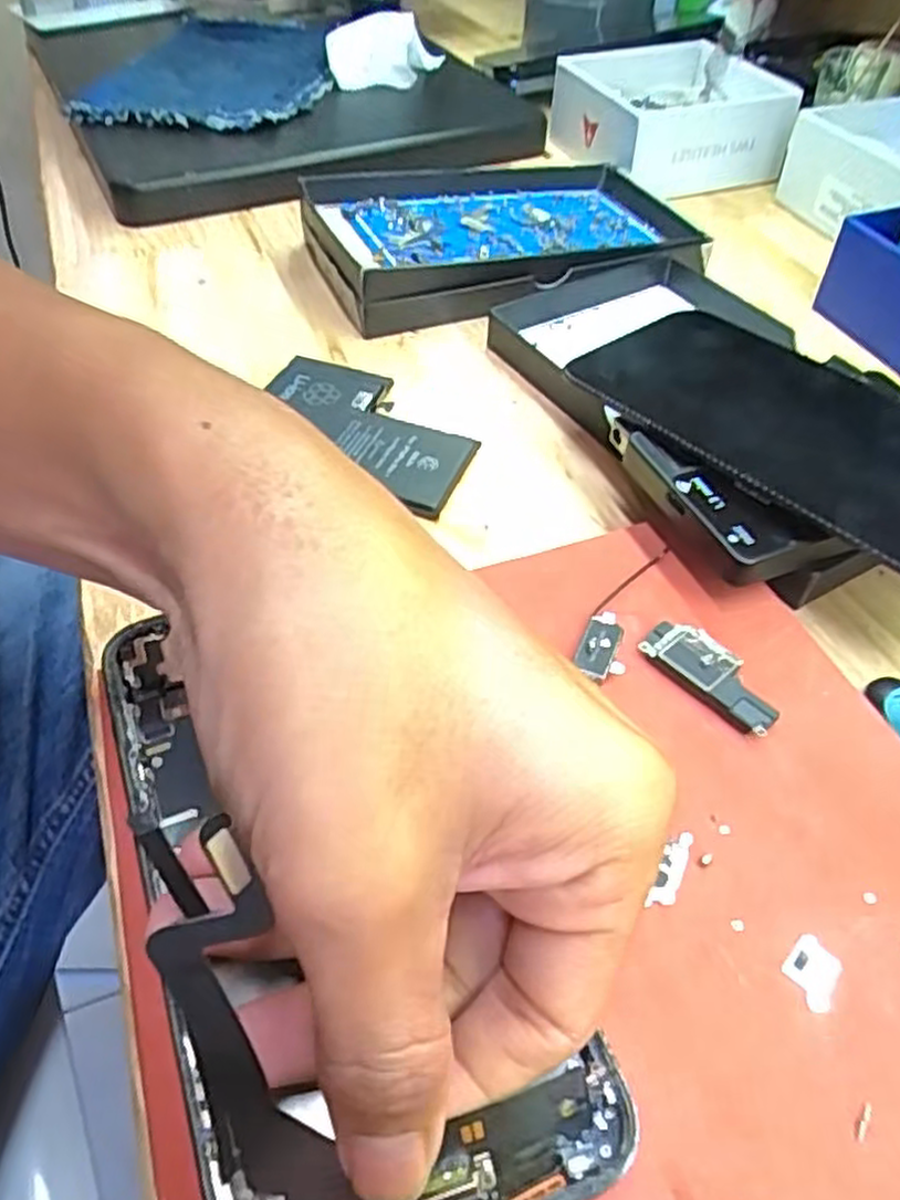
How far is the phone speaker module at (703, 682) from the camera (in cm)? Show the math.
Endpoints: (653, 628), (774, 724)
Real span ≈ 4.3 cm
Span in the image = √((774 − 653)² + (724 − 628)²) = 154 px
Focal length ≈ 800 px
Distance = focal length × real span ÷ span in the image = 800 × 4.3 ÷ 154 = 22.3 cm
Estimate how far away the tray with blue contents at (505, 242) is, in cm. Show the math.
Endpoints: (312, 260), (700, 231)
Real span ≈ 19.1 cm
Span in the image = √((700 − 312)² + (260 − 231)²) = 389 px
Distance = focal length × real span ÷ span in the image = 800 × 19.1 ÷ 389 = 39.3 cm
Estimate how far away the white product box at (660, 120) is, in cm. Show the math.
Endpoints: (548, 137), (800, 106)
Real span ≈ 14.5 cm
Span in the image = √((800 − 548)² + (137 − 106)²) = 254 px
Distance = focal length × real span ÷ span in the image = 800 × 14.5 ÷ 254 = 45.7 cm
